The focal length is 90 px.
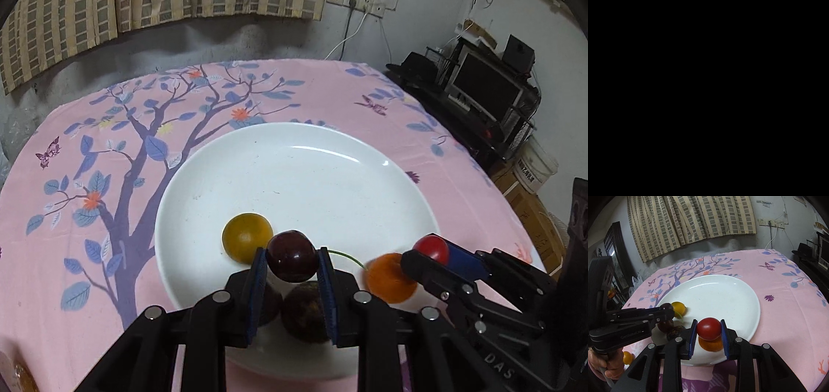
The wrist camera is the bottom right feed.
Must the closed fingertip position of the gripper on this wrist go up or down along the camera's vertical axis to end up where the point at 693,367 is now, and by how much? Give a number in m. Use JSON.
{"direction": "down", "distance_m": 0.083}

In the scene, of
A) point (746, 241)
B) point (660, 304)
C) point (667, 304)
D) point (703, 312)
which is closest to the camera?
point (667, 304)

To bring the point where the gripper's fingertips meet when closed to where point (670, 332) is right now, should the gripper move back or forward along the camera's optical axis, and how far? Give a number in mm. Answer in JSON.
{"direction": "forward", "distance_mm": 32}

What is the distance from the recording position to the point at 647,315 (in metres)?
0.11

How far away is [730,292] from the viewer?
9.44 inches

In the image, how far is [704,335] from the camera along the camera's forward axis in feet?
0.33

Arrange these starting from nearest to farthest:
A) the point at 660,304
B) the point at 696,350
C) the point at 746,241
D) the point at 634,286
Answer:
the point at 696,350, the point at 660,304, the point at 746,241, the point at 634,286

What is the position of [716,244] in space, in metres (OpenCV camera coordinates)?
(0.076, -0.573, 0.858)

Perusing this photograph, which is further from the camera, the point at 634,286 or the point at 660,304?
the point at 634,286

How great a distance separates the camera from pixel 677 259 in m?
1.02

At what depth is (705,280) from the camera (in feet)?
0.96

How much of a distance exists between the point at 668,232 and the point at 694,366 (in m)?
1.00

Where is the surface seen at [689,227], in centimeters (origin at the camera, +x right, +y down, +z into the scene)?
(-18.7, -68.2, 67.4)

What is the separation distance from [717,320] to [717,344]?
0.04 meters

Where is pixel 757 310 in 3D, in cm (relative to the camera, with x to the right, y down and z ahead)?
(8.8, 2.1, 15.0)

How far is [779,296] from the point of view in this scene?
186 mm

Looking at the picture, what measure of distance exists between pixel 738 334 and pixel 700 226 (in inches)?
35.02

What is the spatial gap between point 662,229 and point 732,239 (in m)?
0.75

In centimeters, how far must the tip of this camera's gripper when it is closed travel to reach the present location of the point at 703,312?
9.0

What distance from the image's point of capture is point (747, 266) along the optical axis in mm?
338

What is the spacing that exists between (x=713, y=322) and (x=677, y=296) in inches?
8.05

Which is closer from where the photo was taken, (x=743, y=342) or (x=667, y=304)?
(x=743, y=342)

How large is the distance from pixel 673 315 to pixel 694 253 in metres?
0.97

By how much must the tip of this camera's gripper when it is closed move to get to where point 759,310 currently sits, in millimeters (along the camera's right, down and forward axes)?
(90, -16, 19)

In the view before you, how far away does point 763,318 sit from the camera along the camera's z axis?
0.16 meters

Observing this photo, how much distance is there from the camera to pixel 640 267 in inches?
44.77

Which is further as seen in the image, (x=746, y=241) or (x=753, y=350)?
(x=746, y=241)
